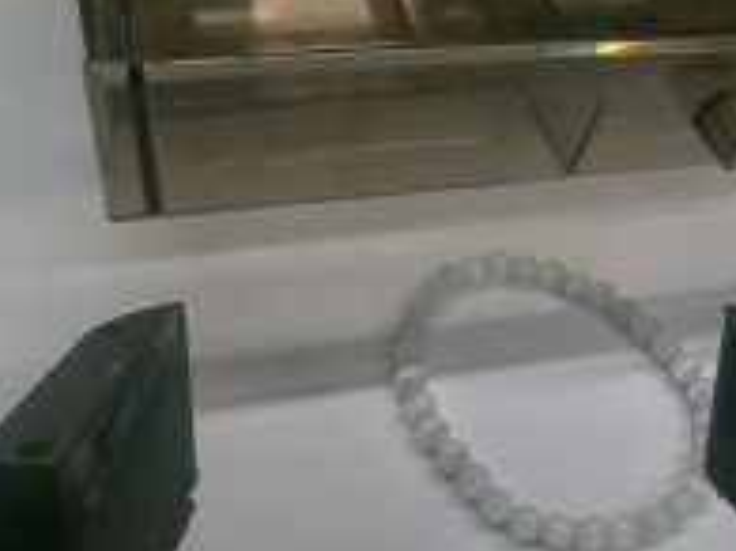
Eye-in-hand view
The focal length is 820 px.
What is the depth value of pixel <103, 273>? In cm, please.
16.3

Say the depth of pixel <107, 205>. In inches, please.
5.0

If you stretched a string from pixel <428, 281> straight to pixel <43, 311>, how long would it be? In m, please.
0.076

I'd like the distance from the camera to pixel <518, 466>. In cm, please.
14.4

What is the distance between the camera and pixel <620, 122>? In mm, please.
140

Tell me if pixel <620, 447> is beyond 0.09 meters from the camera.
Yes

